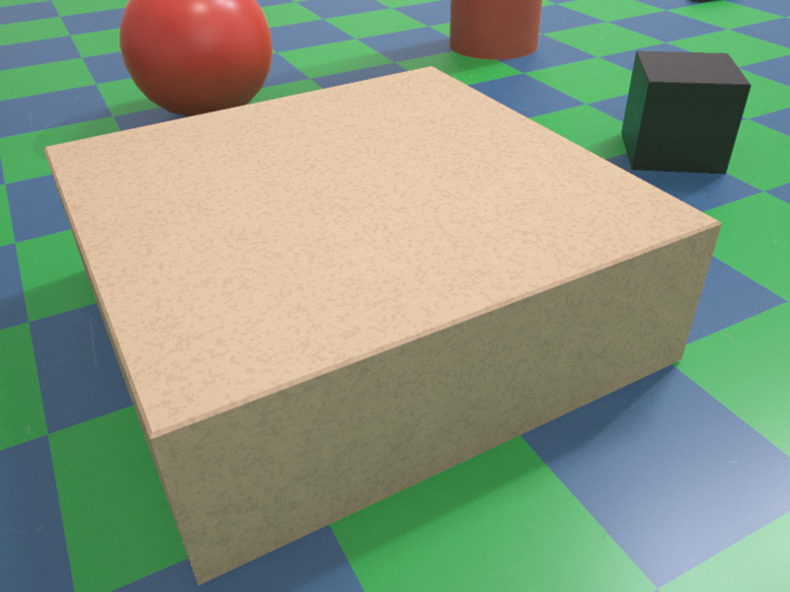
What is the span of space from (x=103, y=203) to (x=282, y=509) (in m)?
0.106

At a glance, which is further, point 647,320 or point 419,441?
point 647,320

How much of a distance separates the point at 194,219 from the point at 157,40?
0.184 m

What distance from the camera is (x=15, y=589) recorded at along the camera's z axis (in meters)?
0.164

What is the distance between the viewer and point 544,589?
162 millimetres

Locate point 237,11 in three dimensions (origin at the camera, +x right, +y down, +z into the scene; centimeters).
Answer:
(-7.8, -14.1, 35.1)

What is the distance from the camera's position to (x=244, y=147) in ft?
0.778

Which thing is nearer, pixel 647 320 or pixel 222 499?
pixel 222 499

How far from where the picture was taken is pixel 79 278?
0.267 metres

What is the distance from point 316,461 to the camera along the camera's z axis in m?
0.161

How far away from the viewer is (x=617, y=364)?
205 millimetres

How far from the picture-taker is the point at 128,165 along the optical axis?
228mm

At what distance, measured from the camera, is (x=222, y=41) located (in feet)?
1.135

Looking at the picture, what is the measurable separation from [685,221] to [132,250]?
0.489 ft

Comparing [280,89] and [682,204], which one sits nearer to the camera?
[682,204]

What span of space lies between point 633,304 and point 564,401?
1.31 inches

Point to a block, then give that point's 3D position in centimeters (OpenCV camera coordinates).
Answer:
(683, 111), at (12.7, -8.1, 31.0)

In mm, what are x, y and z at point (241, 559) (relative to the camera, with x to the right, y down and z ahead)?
(-36, 62, 166)
